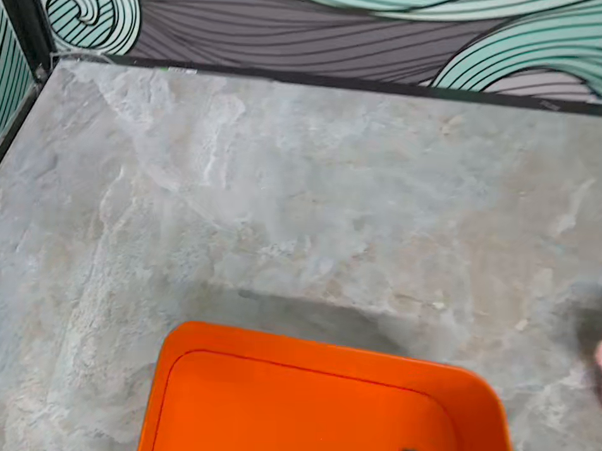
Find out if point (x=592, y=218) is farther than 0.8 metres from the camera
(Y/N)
N
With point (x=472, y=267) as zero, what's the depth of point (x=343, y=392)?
-0.073 metres
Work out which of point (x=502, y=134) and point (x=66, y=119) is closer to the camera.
point (x=66, y=119)
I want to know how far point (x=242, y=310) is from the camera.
0.315 metres
